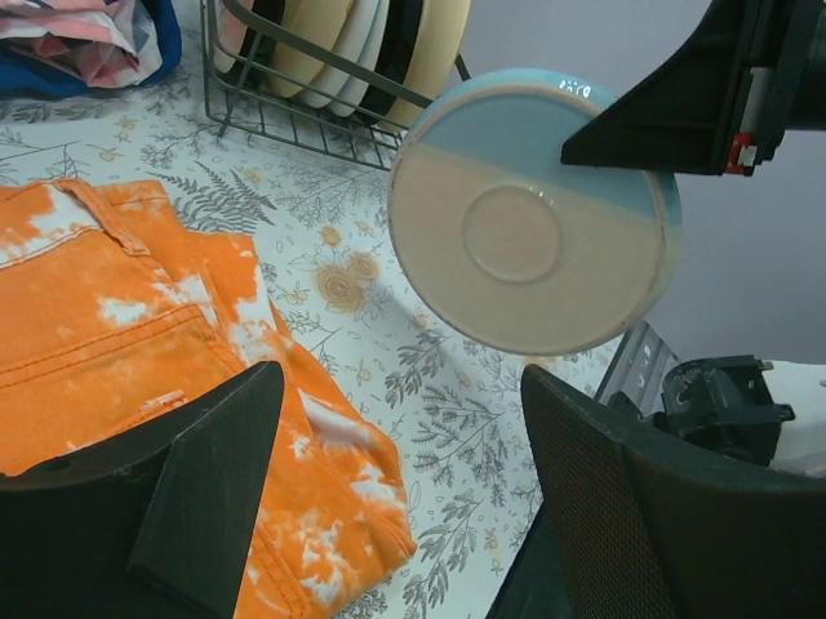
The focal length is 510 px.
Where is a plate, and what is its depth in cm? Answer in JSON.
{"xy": [537, 254], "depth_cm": 34.2}
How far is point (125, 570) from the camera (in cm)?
7.0
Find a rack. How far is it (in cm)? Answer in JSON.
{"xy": [323, 138], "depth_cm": 47.7}
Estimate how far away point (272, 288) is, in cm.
36.6
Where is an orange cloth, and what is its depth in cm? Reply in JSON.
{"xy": [130, 310], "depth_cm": 25.3}
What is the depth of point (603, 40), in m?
0.597
